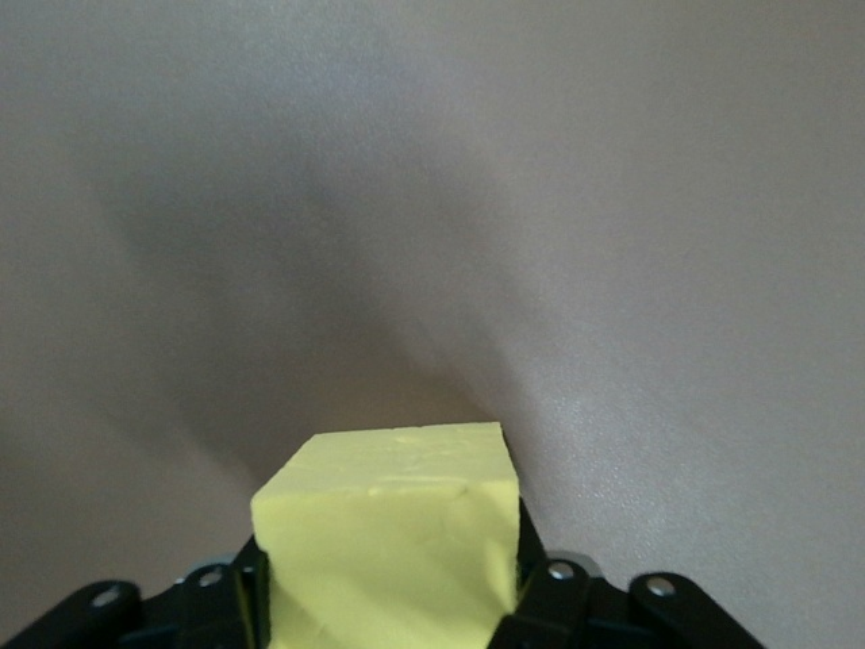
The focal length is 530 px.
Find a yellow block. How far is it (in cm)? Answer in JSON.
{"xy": [385, 527], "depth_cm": 12.0}
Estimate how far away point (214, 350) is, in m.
0.175
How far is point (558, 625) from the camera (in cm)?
9.0
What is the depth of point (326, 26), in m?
0.168
